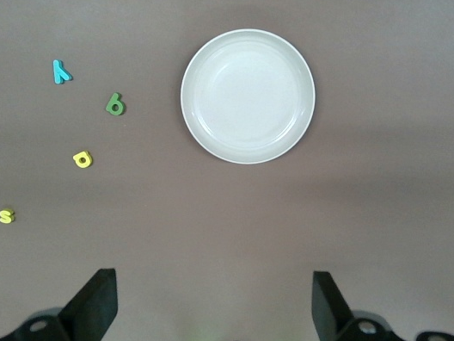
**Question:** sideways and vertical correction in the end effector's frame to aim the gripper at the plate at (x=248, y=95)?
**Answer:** Right 2.7 cm and up 11.3 cm.

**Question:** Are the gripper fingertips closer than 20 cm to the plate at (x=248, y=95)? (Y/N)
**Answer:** N.

